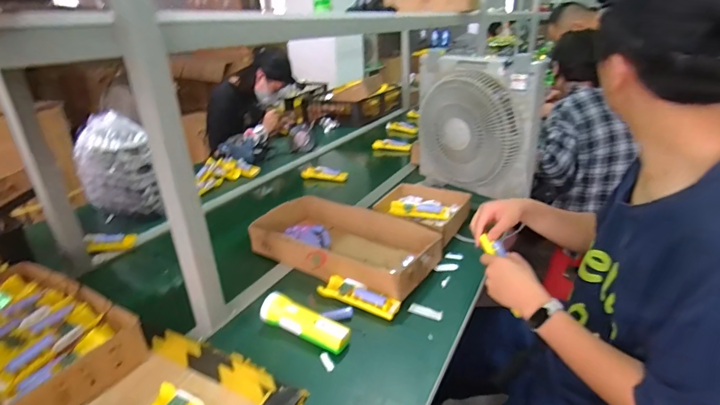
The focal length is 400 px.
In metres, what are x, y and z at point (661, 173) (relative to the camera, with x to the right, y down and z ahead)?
(0.409, -0.039, 0.548)

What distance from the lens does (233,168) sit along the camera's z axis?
1510mm

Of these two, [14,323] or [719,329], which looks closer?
[719,329]

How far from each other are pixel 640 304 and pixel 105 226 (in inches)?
53.44

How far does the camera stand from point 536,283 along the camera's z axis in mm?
680

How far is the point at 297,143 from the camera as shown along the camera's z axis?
172.9 cm

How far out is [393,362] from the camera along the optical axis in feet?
2.158

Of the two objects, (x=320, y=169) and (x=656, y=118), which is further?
(x=320, y=169)

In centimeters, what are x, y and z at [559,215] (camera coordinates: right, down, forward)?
(39.9, 2.6, 80.6)

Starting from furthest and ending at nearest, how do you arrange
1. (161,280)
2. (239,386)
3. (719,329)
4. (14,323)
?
(161,280), (14,323), (239,386), (719,329)

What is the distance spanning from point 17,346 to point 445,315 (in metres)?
0.707

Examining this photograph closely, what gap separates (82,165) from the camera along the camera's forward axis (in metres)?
1.168

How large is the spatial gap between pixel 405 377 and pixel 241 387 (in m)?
0.251

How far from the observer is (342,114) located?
2.136 metres

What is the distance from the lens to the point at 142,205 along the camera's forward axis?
1176mm

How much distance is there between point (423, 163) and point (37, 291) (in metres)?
1.001

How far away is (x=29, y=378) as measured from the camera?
0.597m

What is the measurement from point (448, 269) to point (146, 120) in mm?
643

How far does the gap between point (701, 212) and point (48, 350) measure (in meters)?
0.933

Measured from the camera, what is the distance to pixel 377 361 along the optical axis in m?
0.660

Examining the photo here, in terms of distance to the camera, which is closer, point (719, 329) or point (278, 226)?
point (719, 329)

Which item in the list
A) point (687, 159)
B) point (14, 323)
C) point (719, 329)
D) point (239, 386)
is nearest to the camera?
point (719, 329)

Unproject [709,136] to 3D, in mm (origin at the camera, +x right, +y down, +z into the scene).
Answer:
(436, -82, 505)
